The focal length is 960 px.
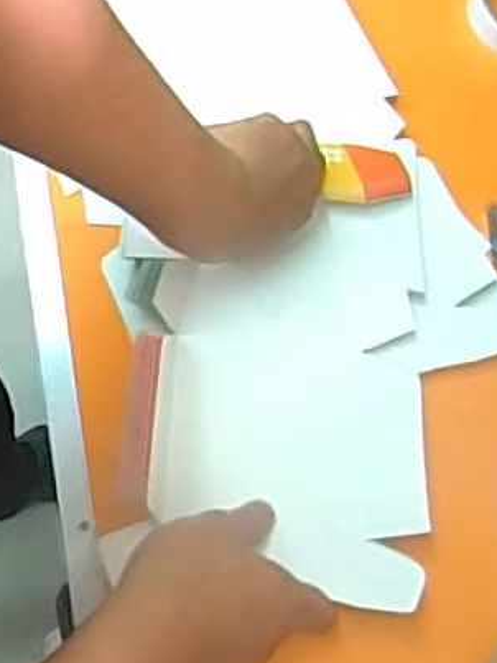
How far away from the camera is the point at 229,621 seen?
44.0cm

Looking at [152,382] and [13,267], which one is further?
[13,267]

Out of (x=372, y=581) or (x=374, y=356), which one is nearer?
(x=372, y=581)

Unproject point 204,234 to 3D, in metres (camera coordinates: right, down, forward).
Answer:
(-0.022, -0.049, 0.482)

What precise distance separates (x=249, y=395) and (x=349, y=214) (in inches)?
5.05

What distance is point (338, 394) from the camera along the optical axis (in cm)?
56.5

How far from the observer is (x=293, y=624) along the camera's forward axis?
0.48 m

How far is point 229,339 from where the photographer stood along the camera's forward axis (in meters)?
0.57

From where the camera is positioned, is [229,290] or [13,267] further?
[13,267]

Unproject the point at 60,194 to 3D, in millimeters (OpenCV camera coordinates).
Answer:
(-115, -83, 574)

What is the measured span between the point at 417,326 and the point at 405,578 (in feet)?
0.48

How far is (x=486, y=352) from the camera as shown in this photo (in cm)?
59.4

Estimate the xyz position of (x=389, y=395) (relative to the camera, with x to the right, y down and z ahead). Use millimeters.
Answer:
(81, 36, 568)

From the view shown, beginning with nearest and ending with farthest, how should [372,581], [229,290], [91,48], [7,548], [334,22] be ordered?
[91,48], [372,581], [229,290], [334,22], [7,548]

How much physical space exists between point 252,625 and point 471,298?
0.25m

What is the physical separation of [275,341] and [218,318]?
0.04m

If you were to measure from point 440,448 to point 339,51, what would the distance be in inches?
11.69

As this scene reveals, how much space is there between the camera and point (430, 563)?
54.8cm

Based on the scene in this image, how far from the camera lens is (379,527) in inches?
21.04

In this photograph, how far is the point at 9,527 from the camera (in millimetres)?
1316

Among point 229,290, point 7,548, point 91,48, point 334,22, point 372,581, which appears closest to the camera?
point 91,48

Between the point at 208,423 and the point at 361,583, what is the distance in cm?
11.9

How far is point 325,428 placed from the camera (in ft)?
1.83
